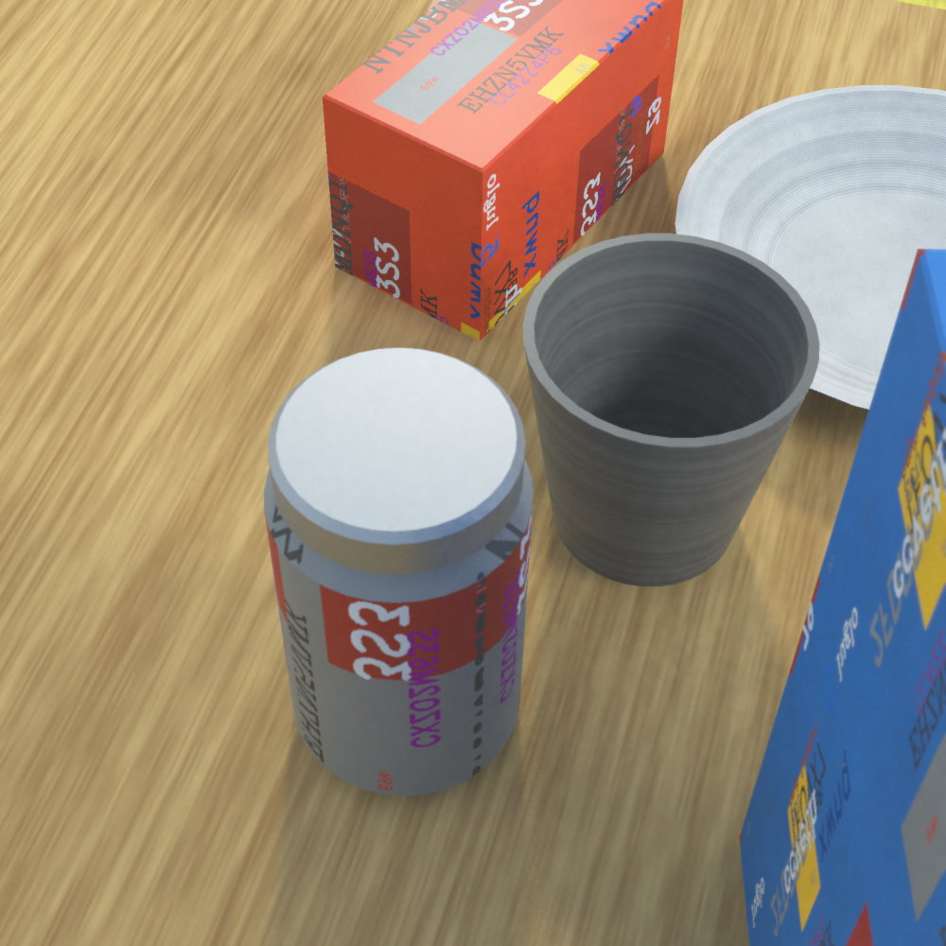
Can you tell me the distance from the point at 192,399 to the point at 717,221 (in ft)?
0.61

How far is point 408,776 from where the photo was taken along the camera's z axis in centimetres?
41.5

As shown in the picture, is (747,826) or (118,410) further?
(118,410)

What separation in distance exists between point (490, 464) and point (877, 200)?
28.0 cm

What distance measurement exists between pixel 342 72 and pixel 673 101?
0.418ft

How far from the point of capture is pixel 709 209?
54.9cm

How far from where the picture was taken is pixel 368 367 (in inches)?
14.60

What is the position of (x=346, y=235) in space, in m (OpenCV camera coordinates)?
(-0.042, -0.079, 0.539)

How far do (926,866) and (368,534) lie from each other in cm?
13.9

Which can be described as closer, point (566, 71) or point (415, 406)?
point (415, 406)

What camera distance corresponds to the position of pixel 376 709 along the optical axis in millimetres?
390

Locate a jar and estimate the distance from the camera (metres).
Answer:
[401,566], 0.348 metres

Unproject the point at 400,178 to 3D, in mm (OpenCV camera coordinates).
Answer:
(-22, -92, 503)

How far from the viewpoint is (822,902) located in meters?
0.32

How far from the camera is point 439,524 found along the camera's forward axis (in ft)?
1.12

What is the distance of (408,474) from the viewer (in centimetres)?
35.1

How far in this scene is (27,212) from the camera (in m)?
0.57

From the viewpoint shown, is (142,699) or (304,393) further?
(142,699)
